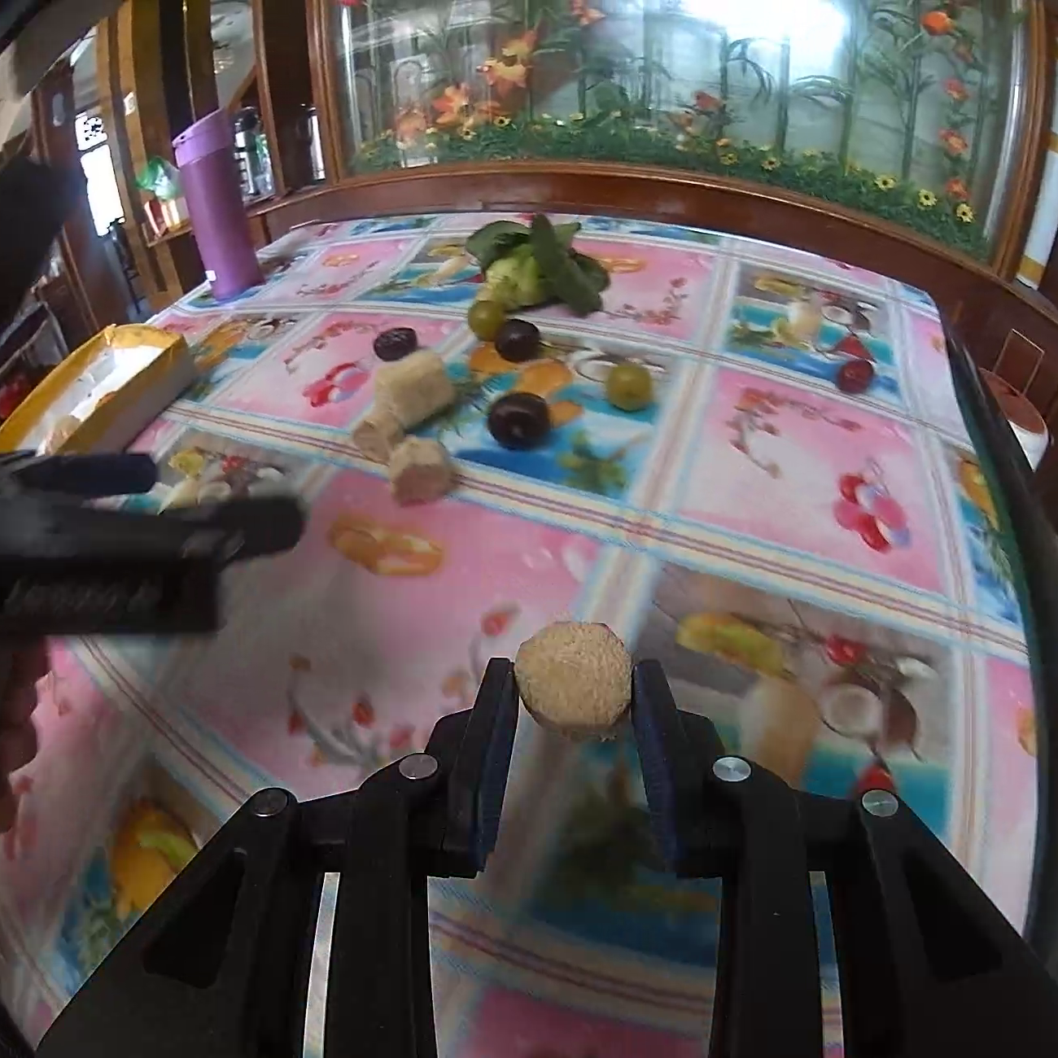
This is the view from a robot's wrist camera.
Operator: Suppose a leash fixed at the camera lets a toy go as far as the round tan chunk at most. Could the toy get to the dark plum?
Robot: no
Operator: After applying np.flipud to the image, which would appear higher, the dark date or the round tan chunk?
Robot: the round tan chunk
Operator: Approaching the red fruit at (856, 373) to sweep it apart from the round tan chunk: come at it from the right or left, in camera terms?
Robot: left
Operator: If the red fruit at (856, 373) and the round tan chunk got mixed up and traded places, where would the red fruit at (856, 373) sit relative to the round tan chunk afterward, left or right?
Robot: left
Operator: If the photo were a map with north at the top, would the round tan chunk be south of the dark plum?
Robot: yes
